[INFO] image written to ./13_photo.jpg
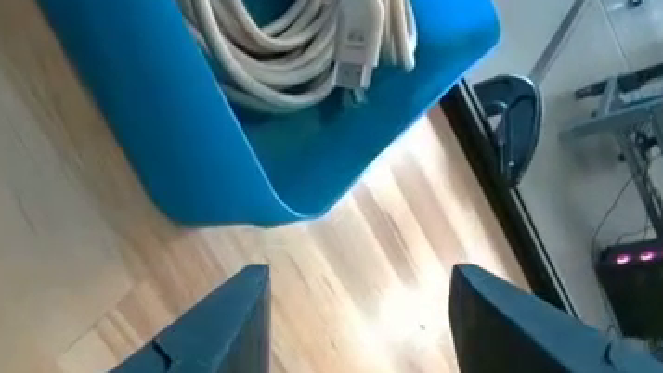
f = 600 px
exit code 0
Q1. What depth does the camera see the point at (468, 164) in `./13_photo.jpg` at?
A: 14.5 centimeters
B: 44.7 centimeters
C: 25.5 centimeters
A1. B: 44.7 centimeters

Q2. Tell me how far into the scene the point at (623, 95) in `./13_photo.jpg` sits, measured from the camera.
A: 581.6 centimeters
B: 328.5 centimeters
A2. B: 328.5 centimeters

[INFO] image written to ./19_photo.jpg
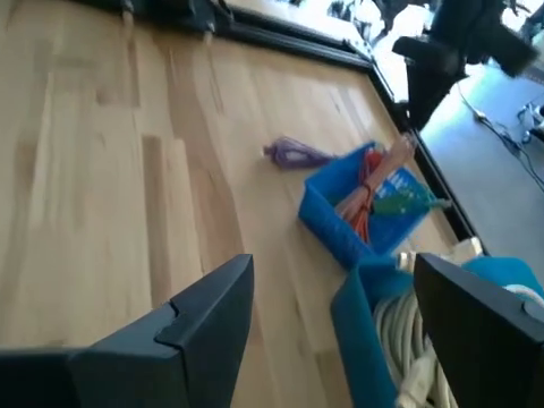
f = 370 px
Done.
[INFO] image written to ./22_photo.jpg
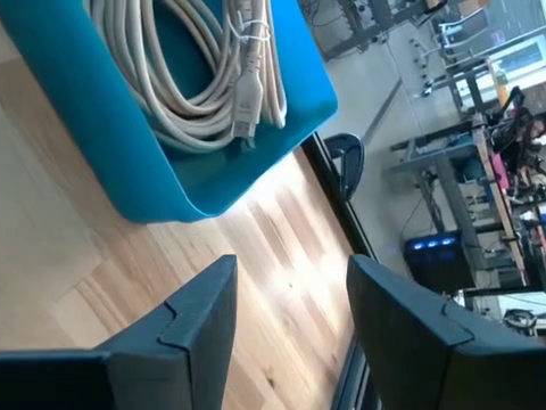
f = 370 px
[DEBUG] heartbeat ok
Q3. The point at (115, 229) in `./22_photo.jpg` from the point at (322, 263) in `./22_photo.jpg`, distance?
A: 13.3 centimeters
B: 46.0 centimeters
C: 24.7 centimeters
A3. C: 24.7 centimeters

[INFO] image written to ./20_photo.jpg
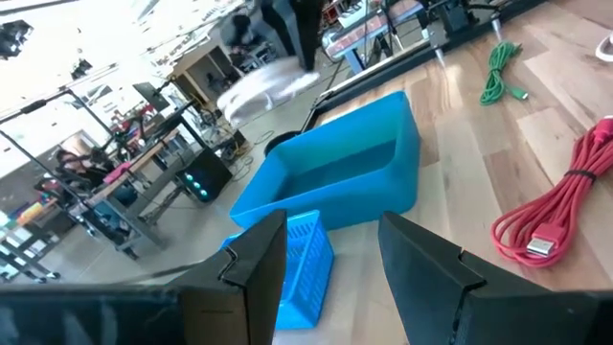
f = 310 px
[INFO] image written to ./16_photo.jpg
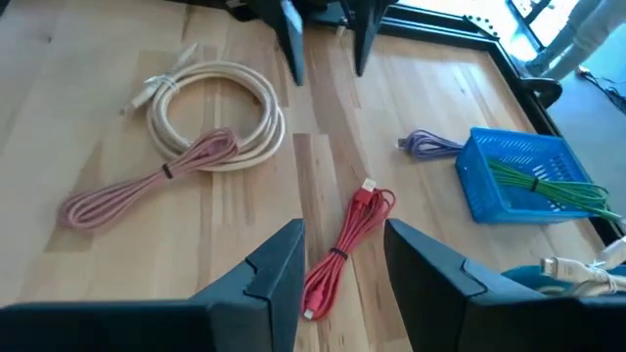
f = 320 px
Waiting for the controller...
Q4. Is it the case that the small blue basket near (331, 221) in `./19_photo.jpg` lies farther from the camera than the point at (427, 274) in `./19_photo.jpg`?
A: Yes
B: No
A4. A: Yes

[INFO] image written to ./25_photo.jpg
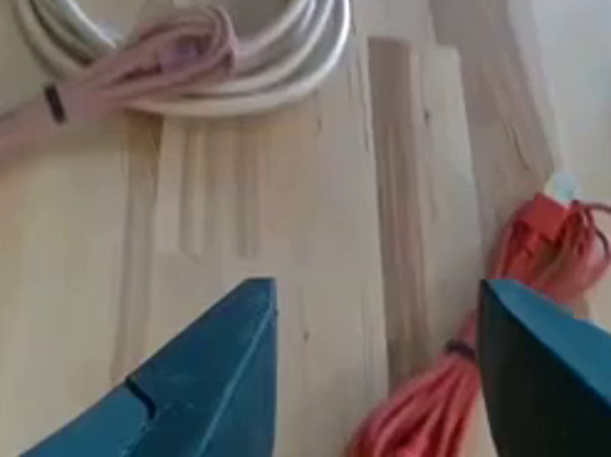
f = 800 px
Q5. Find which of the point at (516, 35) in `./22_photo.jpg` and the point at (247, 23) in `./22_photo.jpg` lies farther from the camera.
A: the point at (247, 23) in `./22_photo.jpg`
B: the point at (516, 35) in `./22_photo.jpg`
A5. B: the point at (516, 35) in `./22_photo.jpg`

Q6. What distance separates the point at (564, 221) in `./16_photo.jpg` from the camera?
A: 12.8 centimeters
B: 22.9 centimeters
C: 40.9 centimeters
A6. C: 40.9 centimeters

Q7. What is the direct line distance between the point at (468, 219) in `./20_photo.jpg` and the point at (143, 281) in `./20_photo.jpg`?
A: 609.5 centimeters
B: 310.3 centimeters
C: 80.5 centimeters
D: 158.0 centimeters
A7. B: 310.3 centimeters

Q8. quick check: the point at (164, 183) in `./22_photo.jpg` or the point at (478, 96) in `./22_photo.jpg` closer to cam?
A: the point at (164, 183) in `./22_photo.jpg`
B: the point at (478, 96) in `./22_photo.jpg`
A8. A: the point at (164, 183) in `./22_photo.jpg`

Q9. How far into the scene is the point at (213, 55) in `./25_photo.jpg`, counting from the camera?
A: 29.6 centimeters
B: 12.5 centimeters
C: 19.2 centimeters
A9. A: 29.6 centimeters

